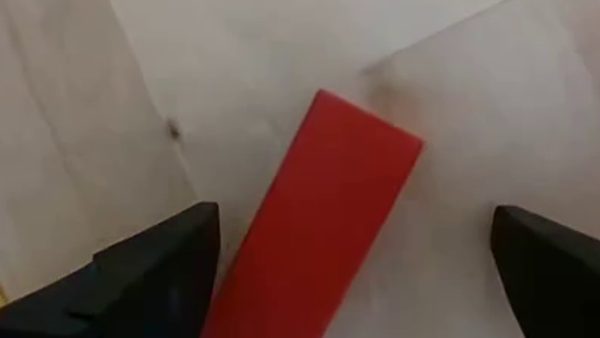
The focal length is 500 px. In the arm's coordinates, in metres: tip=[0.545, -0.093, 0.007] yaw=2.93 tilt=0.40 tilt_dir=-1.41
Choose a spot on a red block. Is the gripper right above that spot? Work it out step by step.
Red block: pixel (350, 158)
Spot straight below the gripper: (363, 220)
Gap right in the picture ≈ -0.002 m
Gap up in the picture ≈ 0.014 m
Picture right, in the arm's axes = (cos(yaw), sin(yaw)) = (cos(2.93), sin(2.93)) = (-0.978, 0.210)
Picture up, in the arm's axes = (-sin(yaw), cos(yaw)) = (-0.210, -0.978)
Move = gap right × picture right + gap up × picture up = -0.002 × (-0.978, 0.210) + 0.014 × (-0.210, -0.978) = (-0.001, -0.014) m
New position = tip + move = (0.545, -0.093) + (-0.001, -0.014) = (0.544, -0.107) m
Length of the move = √((-0.001)² + (-0.014)²) = 0.014 m
Lined up (within 0.02 m)? 0.014 < 0.02, so yes
